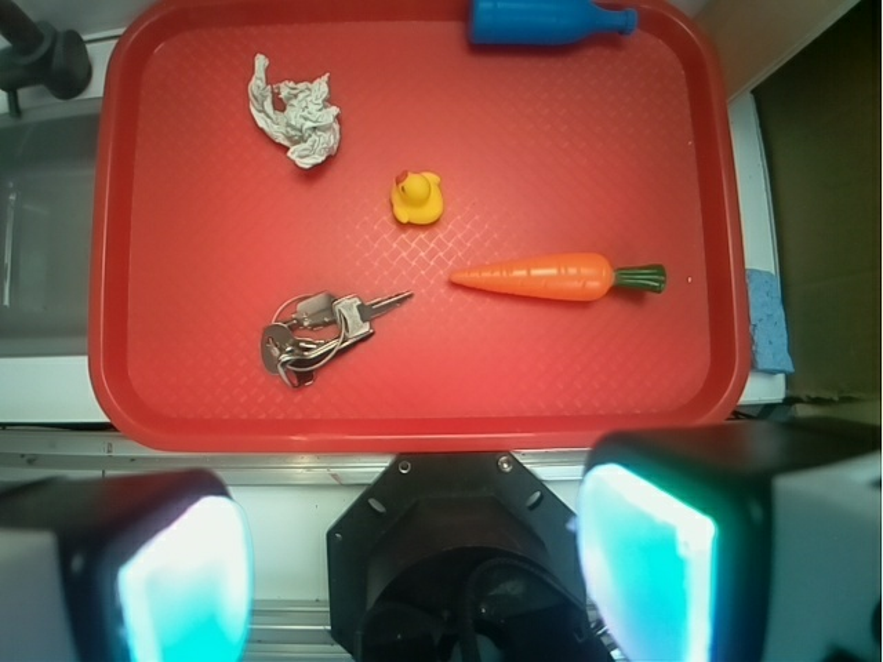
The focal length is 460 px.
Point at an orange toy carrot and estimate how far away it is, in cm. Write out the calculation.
Position in the image: (552, 277)
Opposite edges: (450, 277), (667, 277)
Size in the image = 667 - 450 = 217 px
True size ≈ 12.8 cm
Depth = focal length * true size / size in the image = 460 * 12.8 / 217 = 27.1 cm
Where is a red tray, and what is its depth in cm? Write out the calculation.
Position in the image: (552, 388)
Opposite edges: (94, 226), (738, 226)
Size in the image = 738 - 94 = 644 px
True size ≈ 40.4 cm
Depth = focal length * true size / size in the image = 460 * 40.4 / 644 = 28.9 cm
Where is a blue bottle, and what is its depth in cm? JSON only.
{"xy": [545, 21], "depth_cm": 27.2}
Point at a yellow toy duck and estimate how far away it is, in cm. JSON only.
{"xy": [418, 199], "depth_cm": 26.5}
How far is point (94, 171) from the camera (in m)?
0.285
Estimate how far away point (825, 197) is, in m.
0.261
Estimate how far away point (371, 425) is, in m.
0.275
